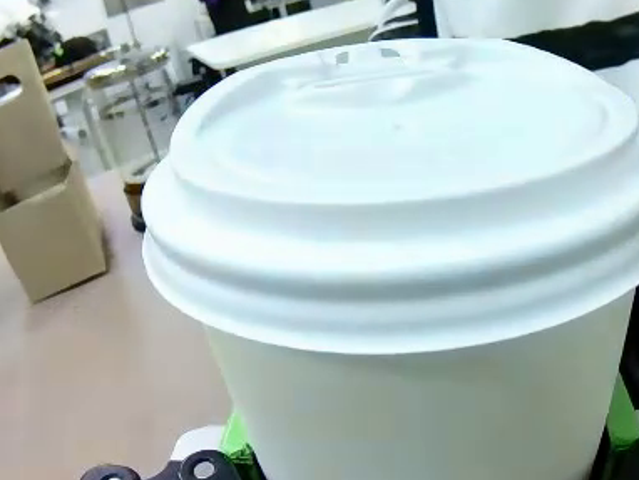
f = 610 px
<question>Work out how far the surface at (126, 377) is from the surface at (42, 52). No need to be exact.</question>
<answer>~210 cm.</answer>
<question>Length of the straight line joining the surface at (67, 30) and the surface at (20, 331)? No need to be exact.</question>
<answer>~618 cm.</answer>
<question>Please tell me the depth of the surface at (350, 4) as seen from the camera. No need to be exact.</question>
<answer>~201 cm.</answer>
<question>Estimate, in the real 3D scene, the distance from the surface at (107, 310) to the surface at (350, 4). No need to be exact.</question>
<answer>~177 cm.</answer>
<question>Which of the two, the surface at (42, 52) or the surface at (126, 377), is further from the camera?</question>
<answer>The surface at (42, 52).</answer>
